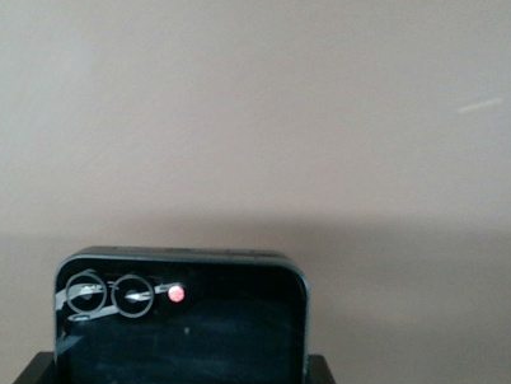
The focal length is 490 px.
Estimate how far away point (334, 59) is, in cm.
24.0
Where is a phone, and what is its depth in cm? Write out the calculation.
Pixel: (181, 342)
Edges: (56, 372), (304, 372)
Apparent span = 304 − 56 = 248 px
Physical span ≈ 6.9 cm
Distance from the camera = focal length × physical span / apparent span = 490 × 6.9 / 248 = 13.6 cm
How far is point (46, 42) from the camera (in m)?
0.235
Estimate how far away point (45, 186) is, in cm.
24.1
